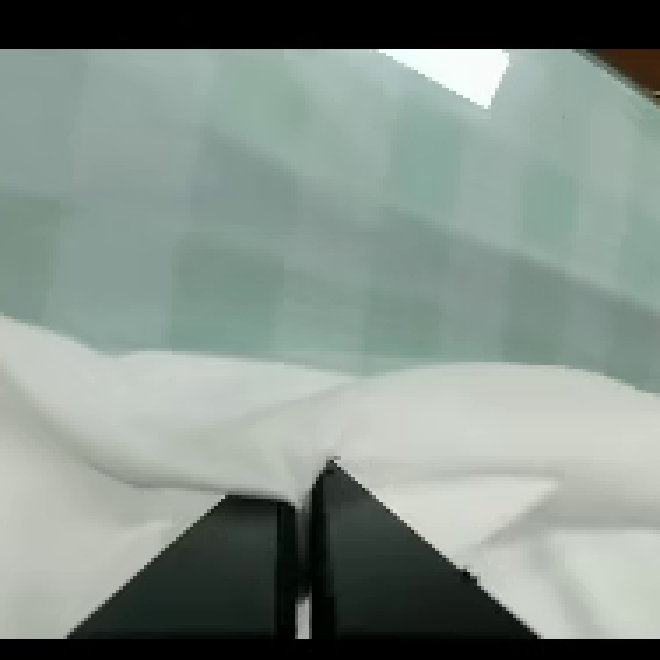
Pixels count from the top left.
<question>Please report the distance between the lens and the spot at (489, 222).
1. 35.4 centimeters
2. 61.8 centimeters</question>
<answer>1</answer>
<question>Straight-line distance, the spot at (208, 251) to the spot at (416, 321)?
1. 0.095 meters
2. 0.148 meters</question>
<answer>1</answer>
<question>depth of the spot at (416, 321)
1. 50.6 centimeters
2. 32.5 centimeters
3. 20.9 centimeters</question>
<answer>2</answer>
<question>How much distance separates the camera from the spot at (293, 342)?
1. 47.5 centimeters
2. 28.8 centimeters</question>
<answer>2</answer>
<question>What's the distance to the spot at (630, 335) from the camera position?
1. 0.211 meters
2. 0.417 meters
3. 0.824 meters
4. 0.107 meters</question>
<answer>2</answer>
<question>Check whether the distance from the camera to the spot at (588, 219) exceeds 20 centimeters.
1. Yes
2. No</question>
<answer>1</answer>
